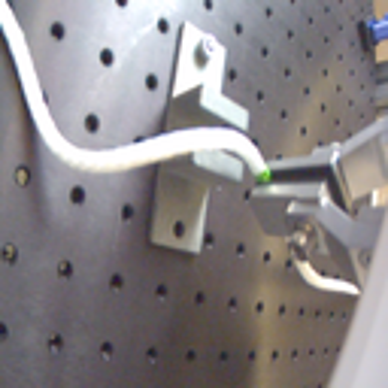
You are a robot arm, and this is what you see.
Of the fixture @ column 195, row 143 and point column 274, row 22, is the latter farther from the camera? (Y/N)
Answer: Y
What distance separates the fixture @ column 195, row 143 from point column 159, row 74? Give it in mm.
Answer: about 60 mm
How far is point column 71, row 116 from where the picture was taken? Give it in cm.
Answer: about 12.8 cm
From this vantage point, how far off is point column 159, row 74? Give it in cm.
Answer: about 15.4 cm
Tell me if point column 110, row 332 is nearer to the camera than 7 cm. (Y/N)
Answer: N
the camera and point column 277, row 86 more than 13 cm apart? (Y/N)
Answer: Y
